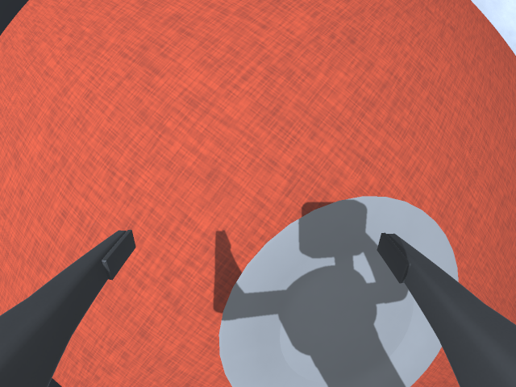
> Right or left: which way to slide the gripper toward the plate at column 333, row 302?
Right.
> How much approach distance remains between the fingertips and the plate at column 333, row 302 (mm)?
Roughly 80mm.
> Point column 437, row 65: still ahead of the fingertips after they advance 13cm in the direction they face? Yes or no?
Yes.
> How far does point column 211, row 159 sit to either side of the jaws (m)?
0.040m to the left.
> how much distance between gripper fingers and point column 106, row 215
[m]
Roughly 0.178m.
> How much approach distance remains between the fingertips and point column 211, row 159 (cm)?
Roughly 12.6cm.
